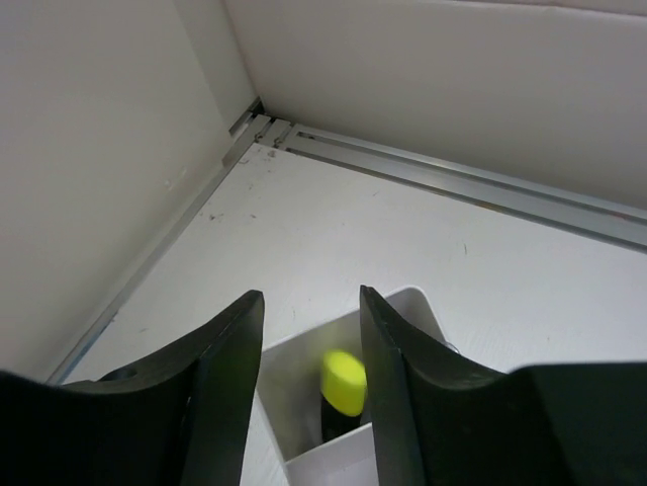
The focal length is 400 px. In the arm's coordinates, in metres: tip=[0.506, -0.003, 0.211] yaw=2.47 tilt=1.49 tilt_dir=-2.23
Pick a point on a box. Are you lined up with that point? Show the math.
Box: at (288, 379)
Spot straight below the gripper: (341, 361)
Error right in the picture ≈ -0.028 m
Error up in the picture ≈ -0.007 m
Picture right, in the arm's axes = (cos(yaw), sin(yaw)) = (cos(2.47), sin(2.47)) = (-0.783, 0.622)
Picture up, in the arm's axes = (-sin(yaw), cos(yaw)) = (-0.622, -0.783)
Move = error right · picture right + error up · picture up = -0.028 · (-0.783, 0.622) + (-0.007) · (-0.622, -0.783) = (0.026, -0.012) m
Goal = tip + move = (0.506, -0.003) + (0.026, -0.012) = (0.532, -0.015) m
Distance to move = √(0.026² + (-0.012)²) = 0.029 m
Lined up (within 0.02 m)? 0.029 ≥ 0.02, so no
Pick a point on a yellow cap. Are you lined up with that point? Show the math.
Yellow cap: at (342, 370)
Spot straight below the gripper: (341, 361)
Error right in the picture ≈ 0.000 m
Error up in the picture ≈ -0.004 m
Picture right, in the arm's axes = (cos(yaw), sin(yaw)) = (cos(2.47), sin(2.47)) = (-0.783, 0.622)
Picture up, in the arm's axes = (-sin(yaw), cos(yaw)) = (-0.622, -0.783)
Move = error right · picture right + error up · picture up = 0.000 · (-0.783, 0.622) + (-0.004) · (-0.622, -0.783) = (0.002, 0.003) m
Goal = tip + move = (0.506, -0.003) + (0.002, 0.003) = (0.508, 0.000) m
Distance to move = √(0.002² + 0.003²) = 0.004 m
Lined up (within 0.02 m)? 0.004 < 0.02, so yes
